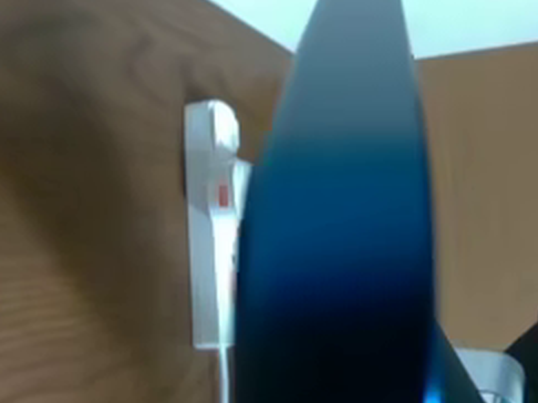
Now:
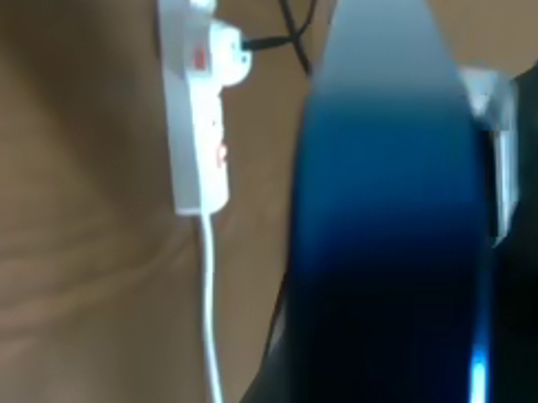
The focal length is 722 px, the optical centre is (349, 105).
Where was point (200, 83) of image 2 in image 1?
[223, 218]
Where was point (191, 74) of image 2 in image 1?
[215, 210]
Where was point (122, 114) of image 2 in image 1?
[146, 250]
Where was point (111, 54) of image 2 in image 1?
[139, 192]
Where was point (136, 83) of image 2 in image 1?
[160, 219]
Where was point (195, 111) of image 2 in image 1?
[218, 247]
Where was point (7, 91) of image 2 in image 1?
[43, 232]
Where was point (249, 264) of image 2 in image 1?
hidden
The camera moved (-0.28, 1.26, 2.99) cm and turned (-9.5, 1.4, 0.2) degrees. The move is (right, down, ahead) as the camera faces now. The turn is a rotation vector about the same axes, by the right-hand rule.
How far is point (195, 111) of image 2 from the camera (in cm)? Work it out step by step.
Same point in image 1: (218, 247)
Lens distortion: small
With the camera's turn undone = (218, 247) rotated by (9.5, -1.4, -0.2) degrees = (203, 126)
Disparity in y = 126 - 111 = 15 px
Pixels from centre = 126 - 105 = 21 px
Depth = (focal length * move down - pixels from centre * move ahead) / disparity = (722 * 1.26 - 21 * 2.99) / 15 = (909.72 - 62.79) / 15 = 846.93 / 15 = 56.5 cm
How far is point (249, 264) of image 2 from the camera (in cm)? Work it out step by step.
Same point in image 1: hidden, so can't triangulate
Estimated depth ≈ 72.0 cm
